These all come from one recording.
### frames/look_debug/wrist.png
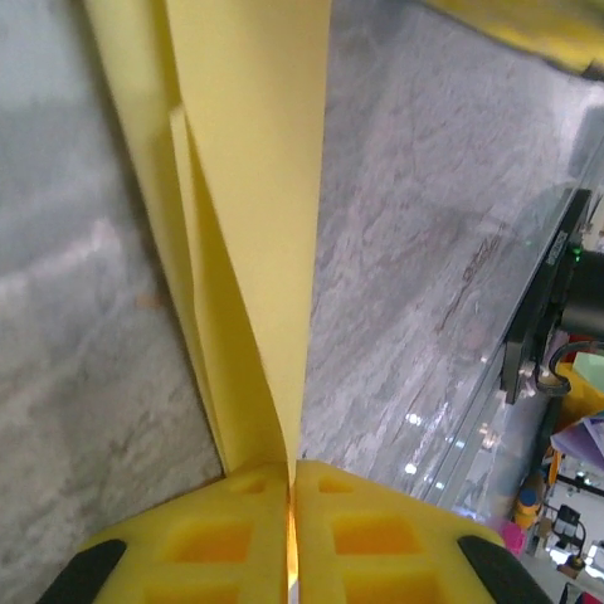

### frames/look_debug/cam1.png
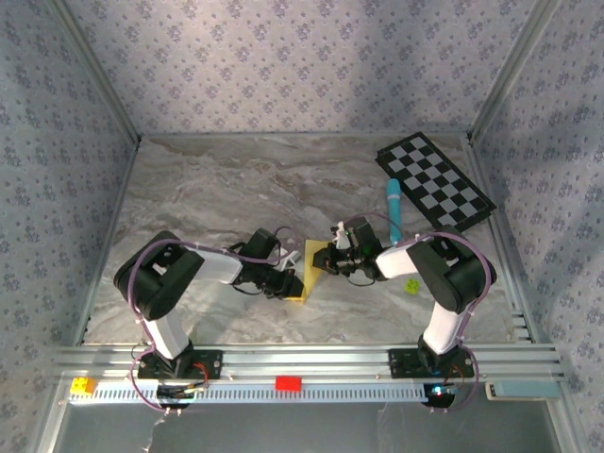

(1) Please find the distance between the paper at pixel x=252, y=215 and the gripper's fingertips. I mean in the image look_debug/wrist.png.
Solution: Something like 0.052m.
